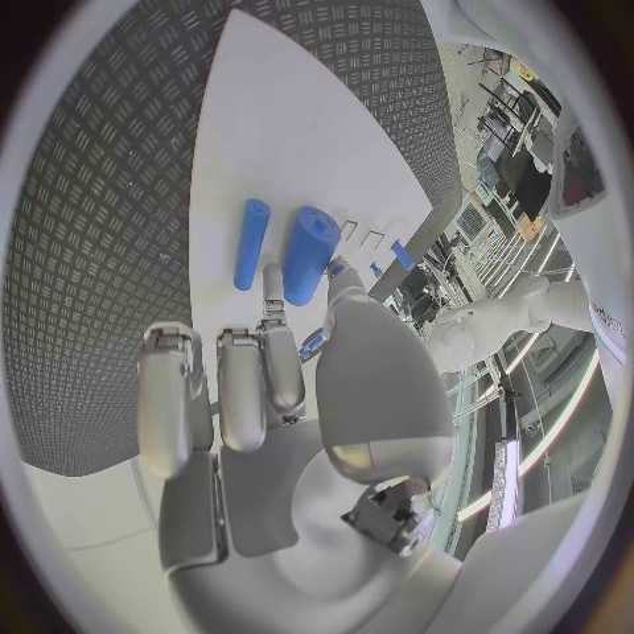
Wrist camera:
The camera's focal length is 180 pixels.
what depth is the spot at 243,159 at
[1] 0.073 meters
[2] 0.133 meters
1
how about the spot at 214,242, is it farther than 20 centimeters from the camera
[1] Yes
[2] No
2
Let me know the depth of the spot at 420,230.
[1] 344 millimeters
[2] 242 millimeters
1
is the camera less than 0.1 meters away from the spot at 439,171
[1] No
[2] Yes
1
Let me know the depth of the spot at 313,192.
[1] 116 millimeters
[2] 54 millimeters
1
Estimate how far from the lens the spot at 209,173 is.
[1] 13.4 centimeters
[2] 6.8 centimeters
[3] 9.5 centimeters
2
